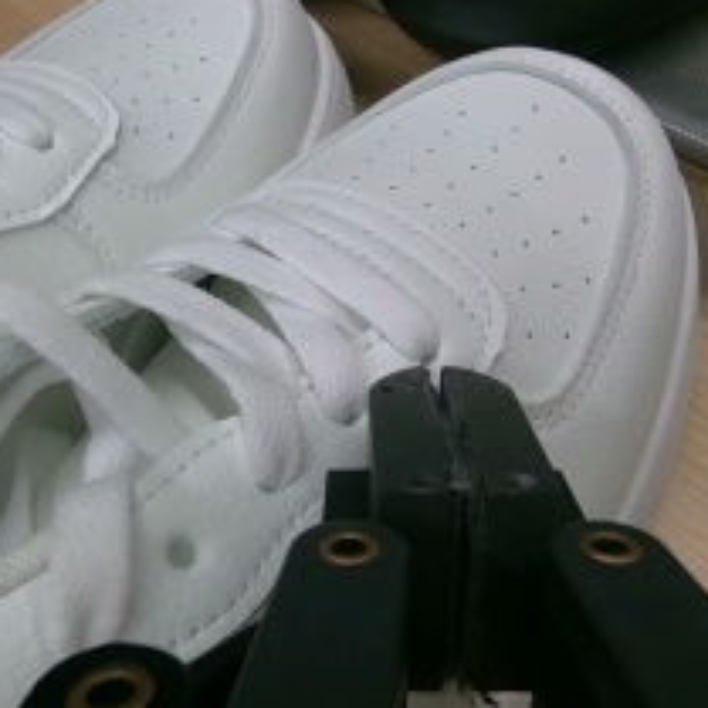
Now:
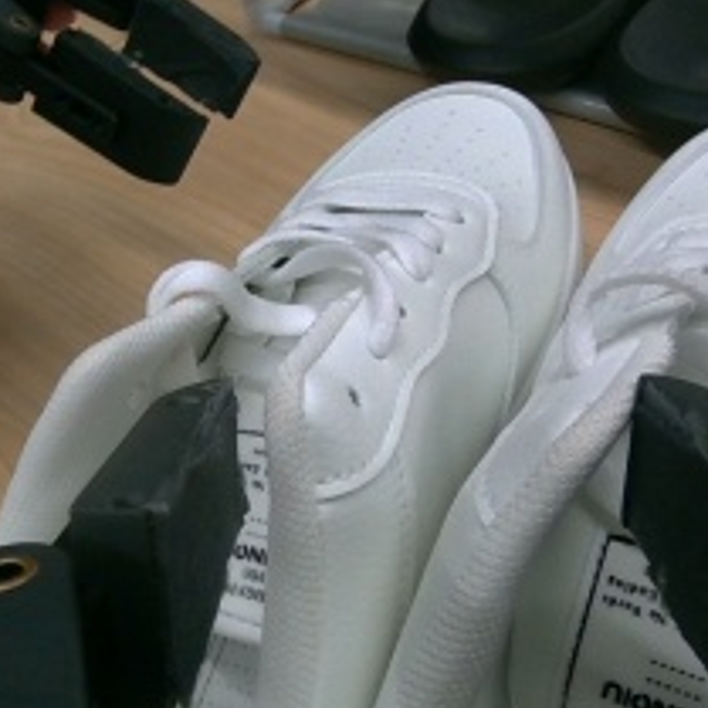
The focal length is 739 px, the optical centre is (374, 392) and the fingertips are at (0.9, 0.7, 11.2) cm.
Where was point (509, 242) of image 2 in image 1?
[123, 180]
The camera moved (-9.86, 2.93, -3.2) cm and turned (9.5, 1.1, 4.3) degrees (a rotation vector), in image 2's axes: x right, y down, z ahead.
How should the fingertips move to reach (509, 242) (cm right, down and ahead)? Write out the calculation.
Match in image 1: (123, 180)
Lens distortion: small
Without the rotation = (123, 180) rotated by (-9.5, -1.1, -4.3) degrees = (105, 326)
Disparity in x = 105 - 509 = -404 px
Pixels from centre = 105 - 374 = -269 px
Depth = (focal length · move right - pixels from centre · move ahead) / disparity = (739 · (-9.86) - (-269) · (-3.2)) / (-404) = (-7286.54 - 860.8) / (-404) = -8147.34 / (-404) = 20.2 cm
Right of the camera = (x - centre x) · depth / focal length = (509 - 374) · 20.2 / 739 = 3.7 cm
Down from the camera = (y - centre y) · depth / focal length = (242 - 392) · 20.2 / 739 = -4.1 cm
Offset = (right, down, depth) - fingertips = (3.7, -4.1, 20.2) - (0.9, 0.7, 11.2) = (2.8, -4.8, 9.0) cm
Between the fingers? no
